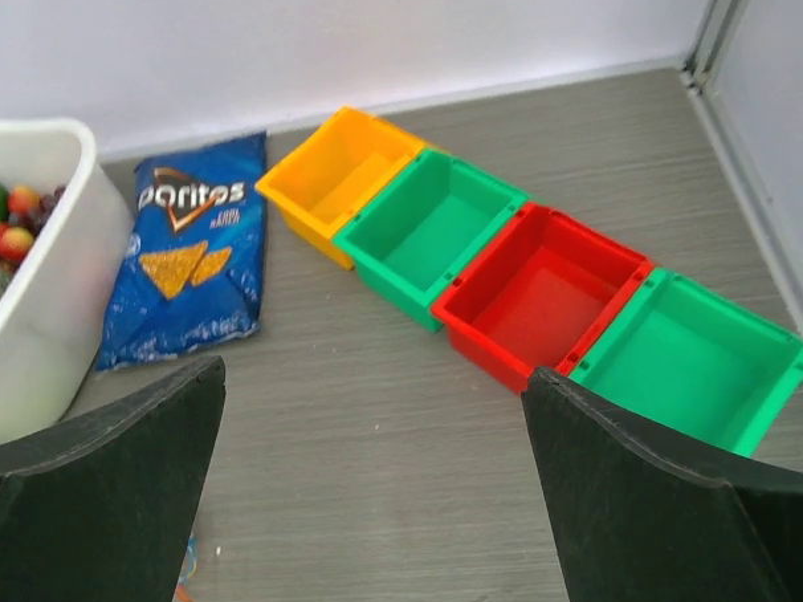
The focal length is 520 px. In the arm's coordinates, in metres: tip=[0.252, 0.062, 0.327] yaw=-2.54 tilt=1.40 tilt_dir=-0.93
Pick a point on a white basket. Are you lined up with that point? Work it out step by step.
White basket: pixel (21, 373)
Going straight down, the gripper lands at: (458, 526)
Gap right in the image ≈ -0.373 m
Gap up in the image ≈ 0.120 m
Image right, in the arm's axes = (cos(yaw), sin(yaw)) = (cos(-2.54), sin(-2.54)) = (-0.824, -0.566)
Image up, in the arm's axes = (-sin(yaw), cos(yaw)) = (0.566, -0.824)
Move = gap right × image right + gap up × image up = -0.373 × (-0.824, -0.566) + 0.120 × (0.566, -0.824) = (0.375, 0.112) m
Target = tip + move = (0.252, 0.062) + (0.375, 0.112) = (0.627, 0.174) m
Length of the move = √(0.375² + 0.112²) = 0.391 m
Lined up (within 0.02 m)? 0.391 ≥ 0.02, so no
